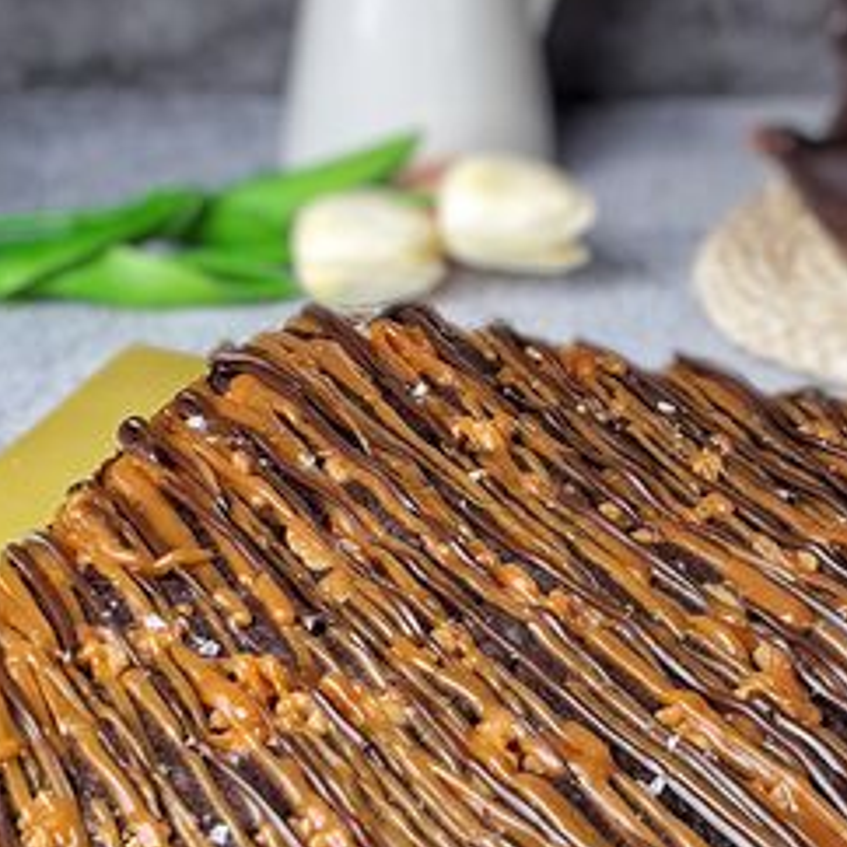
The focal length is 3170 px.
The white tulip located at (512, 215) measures 5 centimetres across.
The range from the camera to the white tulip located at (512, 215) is 140 centimetres.
